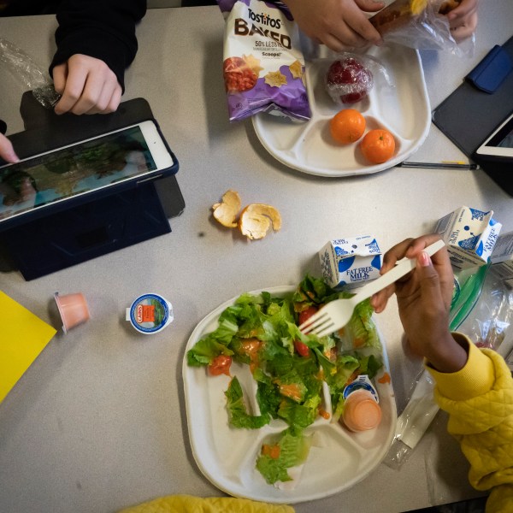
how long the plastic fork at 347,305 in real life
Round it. 18cm
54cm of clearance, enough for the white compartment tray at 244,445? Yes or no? Yes
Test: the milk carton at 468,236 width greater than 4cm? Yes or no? Yes
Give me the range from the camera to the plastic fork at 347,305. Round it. 74cm
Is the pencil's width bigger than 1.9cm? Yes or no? No
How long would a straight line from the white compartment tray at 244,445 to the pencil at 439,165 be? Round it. 42cm
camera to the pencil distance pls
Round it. 89cm
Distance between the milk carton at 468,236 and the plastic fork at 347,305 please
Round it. 17cm
